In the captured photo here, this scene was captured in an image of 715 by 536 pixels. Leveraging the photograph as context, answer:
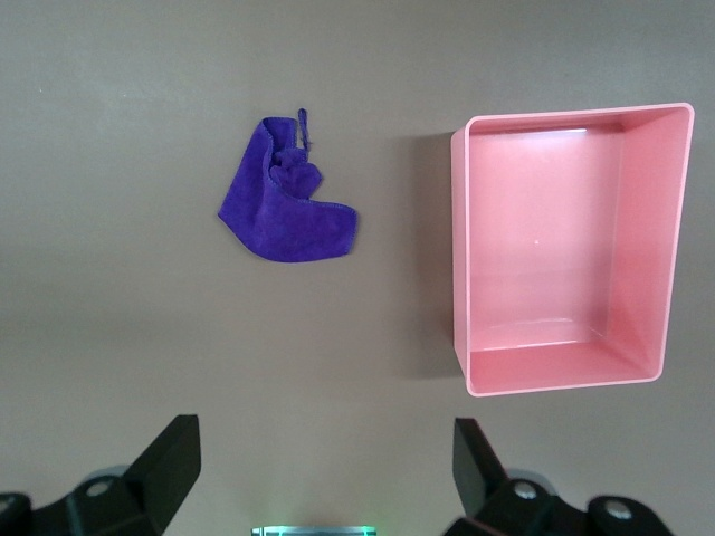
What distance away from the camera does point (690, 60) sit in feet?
1.72

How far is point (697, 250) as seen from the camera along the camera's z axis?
0.58 m

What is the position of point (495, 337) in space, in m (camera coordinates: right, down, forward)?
(0.189, 0.096, 0.606)

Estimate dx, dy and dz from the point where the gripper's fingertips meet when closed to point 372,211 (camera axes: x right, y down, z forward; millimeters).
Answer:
(27, -135, 394)

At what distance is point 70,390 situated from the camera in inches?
23.71

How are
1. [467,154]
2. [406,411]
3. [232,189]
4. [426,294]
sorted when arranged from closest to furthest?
[467,154] → [232,189] → [426,294] → [406,411]

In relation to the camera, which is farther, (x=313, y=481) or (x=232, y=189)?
(x=313, y=481)

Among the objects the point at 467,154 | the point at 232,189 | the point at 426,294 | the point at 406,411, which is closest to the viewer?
the point at 467,154

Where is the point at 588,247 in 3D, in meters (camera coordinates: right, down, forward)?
(0.307, -0.030, 0.578)

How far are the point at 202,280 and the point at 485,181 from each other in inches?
15.37

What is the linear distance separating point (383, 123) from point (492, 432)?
47.1cm

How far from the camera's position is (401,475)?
25.93 inches

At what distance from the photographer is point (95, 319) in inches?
22.78

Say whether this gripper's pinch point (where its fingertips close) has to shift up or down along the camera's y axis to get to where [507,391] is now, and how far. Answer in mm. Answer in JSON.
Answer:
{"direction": "down", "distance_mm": 85}

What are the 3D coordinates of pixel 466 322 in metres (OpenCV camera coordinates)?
(0.122, 0.060, 0.499)

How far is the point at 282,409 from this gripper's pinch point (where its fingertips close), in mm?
491

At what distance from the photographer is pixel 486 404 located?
2.076 feet

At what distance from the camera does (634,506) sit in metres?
0.10

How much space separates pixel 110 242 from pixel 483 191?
0.48 metres

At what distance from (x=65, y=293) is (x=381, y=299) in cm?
42.0

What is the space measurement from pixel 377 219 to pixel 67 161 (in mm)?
390

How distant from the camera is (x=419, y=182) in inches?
21.68

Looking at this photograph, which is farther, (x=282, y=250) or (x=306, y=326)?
(x=306, y=326)

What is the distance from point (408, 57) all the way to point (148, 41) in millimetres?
305

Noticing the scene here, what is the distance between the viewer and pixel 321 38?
1.657 ft

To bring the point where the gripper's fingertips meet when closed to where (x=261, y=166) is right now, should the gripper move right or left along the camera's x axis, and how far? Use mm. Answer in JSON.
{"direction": "left", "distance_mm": 109}

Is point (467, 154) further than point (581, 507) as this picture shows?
No
